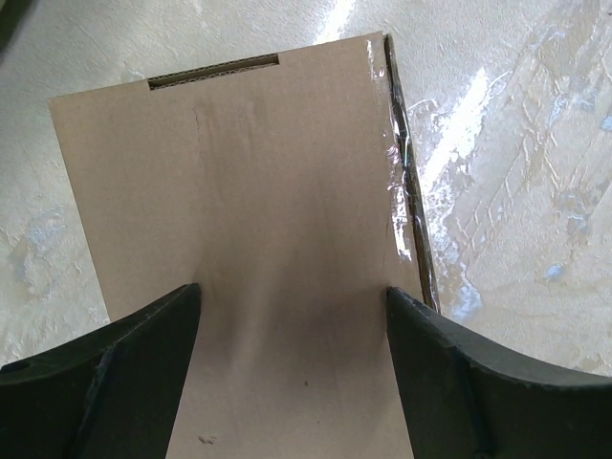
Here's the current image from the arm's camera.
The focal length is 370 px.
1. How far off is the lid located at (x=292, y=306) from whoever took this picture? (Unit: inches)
6.2 inches
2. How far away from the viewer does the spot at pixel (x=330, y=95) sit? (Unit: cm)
14.7 centimetres
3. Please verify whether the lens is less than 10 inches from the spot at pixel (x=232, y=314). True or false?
True
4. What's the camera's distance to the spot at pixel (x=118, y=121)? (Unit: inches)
5.7 inches
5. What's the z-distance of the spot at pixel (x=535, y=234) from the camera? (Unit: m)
0.185 metres
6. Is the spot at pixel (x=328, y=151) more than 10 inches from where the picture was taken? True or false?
False
